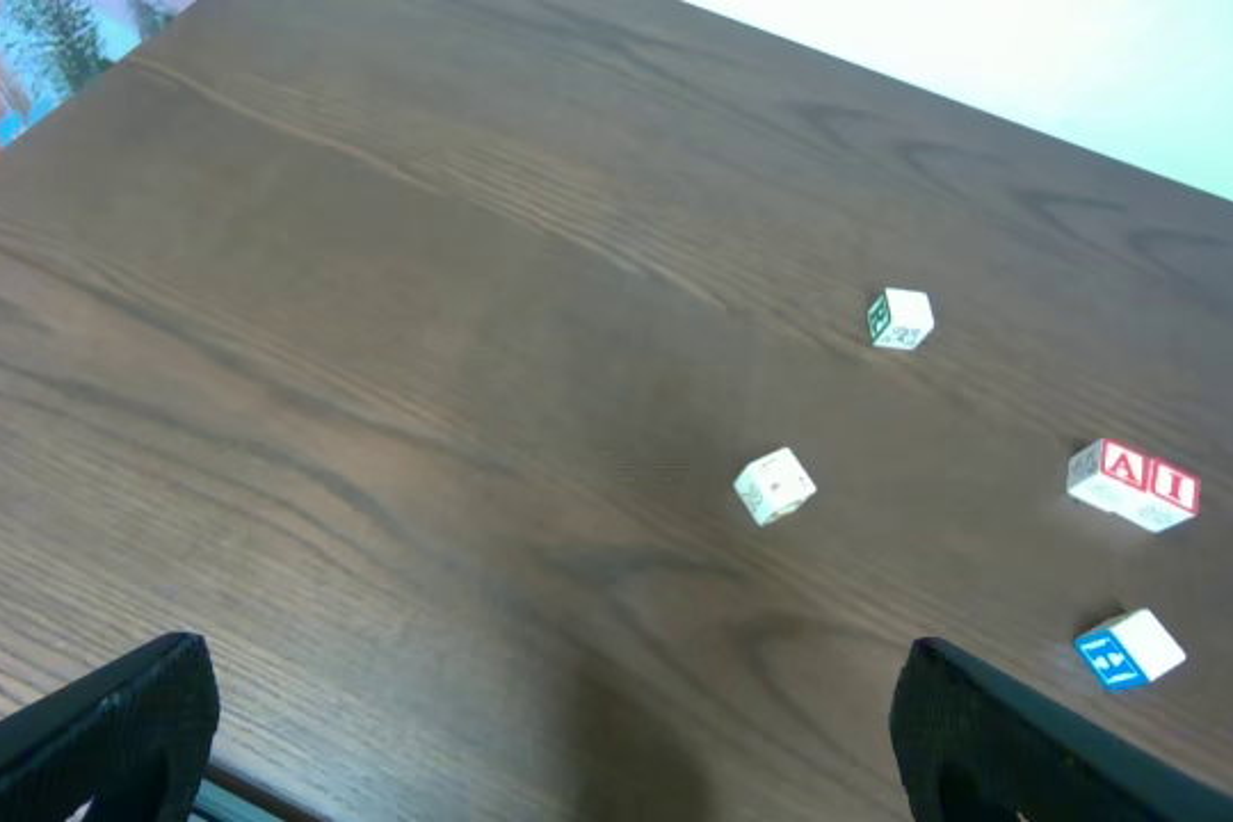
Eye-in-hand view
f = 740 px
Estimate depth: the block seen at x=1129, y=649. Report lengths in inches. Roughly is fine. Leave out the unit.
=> 16
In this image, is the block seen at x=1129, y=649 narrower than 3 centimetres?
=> No.
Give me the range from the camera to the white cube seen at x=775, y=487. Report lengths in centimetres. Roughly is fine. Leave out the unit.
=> 43
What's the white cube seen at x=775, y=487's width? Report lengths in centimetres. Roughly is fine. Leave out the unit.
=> 4
